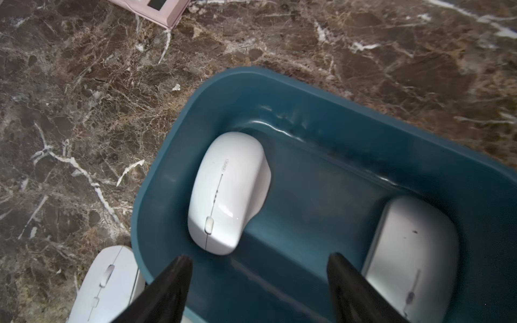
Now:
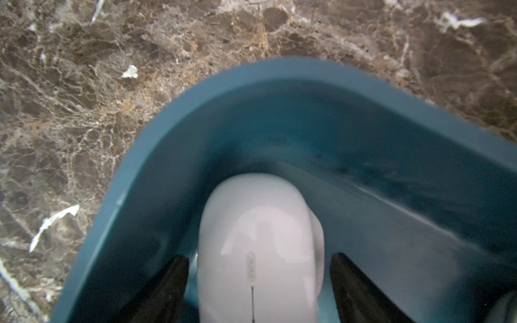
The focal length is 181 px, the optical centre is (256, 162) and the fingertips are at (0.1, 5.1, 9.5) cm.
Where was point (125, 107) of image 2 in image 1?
[172, 106]
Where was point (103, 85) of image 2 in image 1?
[162, 95]
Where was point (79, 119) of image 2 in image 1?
[148, 113]
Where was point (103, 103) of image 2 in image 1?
[161, 104]
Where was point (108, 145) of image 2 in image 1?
[162, 126]
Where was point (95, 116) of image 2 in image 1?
[156, 111]
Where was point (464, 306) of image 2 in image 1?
[377, 215]
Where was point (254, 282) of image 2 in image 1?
[224, 172]
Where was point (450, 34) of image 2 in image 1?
[358, 53]
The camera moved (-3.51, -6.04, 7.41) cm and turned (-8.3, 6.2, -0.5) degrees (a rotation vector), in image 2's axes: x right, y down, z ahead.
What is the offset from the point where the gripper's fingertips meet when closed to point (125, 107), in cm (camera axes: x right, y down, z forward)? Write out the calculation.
In image 1: (172, 106)
Lens distortion: small, but non-square pixels can throw off triangulation
Estimated depth ≈ 12.3 cm
Right of the camera ≈ -8.9 cm
Down from the camera ≈ -3.5 cm
Offset = (right, down, depth) − fingertips = (-8.9, -3.5, 12.3) − (0.1, 5.1, 9.5) = (-9.0, -8.6, 2.8) cm
Would closing now pinch that exact spot? no
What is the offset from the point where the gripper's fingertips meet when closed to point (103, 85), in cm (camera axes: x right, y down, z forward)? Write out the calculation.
In image 1: (162, 95)
Lens distortion: small, but non-square pixels can throw off triangulation
Estimated depth ≈ 12.4 cm
Right of the camera ≈ -10.5 cm
Down from the camera ≈ -4.9 cm
Offset = (right, down, depth) − fingertips = (-10.5, -4.9, 12.4) − (0.1, 5.1, 9.5) = (-10.6, -10.0, 2.9) cm
Would closing now pinch that exact spot? no
